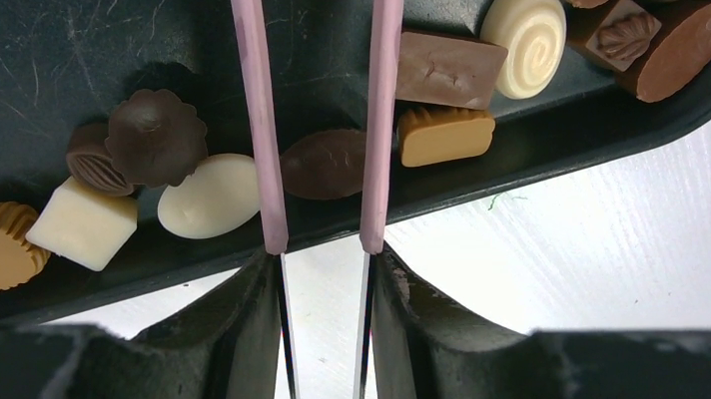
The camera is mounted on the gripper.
(1) If the gripper moves left in the camera's view, relative to the white square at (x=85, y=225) is it heading toward it or away from it?
Solution: toward it
(2) If a printed copy of the photo were rotated by 180 degrees twice, where would the white square be, right or left?
Solution: left
(3) Suppose the tray at (x=49, y=28) gets flicked horizontally so it leaves the picture as soon as possible. Does it go right or left?
Solution: left
